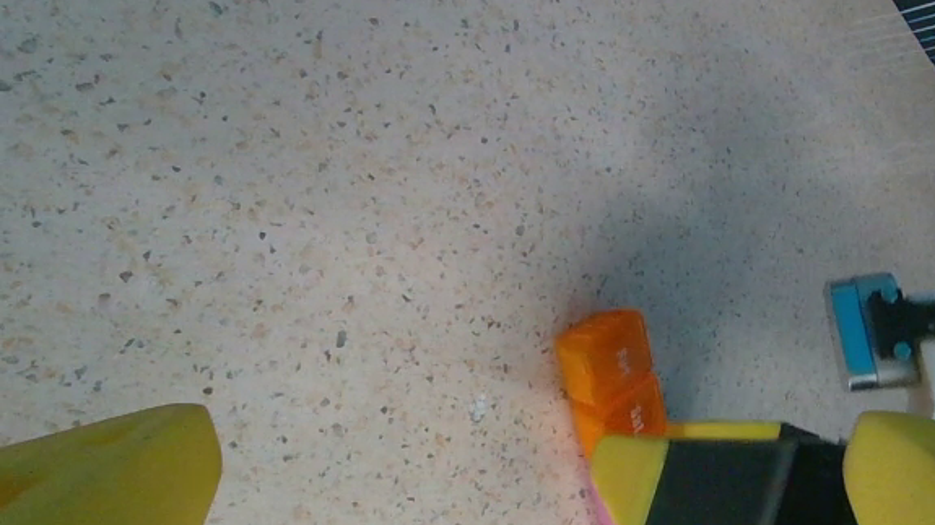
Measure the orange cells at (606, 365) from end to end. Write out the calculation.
True size: about 3.4 cm
Opposite edges: (594, 316), (614, 396)
Apparent size = sqrt((614 - 594)^2 + (396 - 316)^2) = 82 px
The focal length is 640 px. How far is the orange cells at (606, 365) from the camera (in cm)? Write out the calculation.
Distance from the camera = focal length * true size / apparent size = 640 * 3.4 / 82 = 26.5 cm
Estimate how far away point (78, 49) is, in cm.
15.8
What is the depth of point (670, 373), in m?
0.321
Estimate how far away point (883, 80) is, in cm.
55.9
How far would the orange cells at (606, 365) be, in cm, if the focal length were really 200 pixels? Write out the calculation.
Distance from the camera = focal length * true size / apparent size = 200 * 3.4 / 82 = 8.3 cm
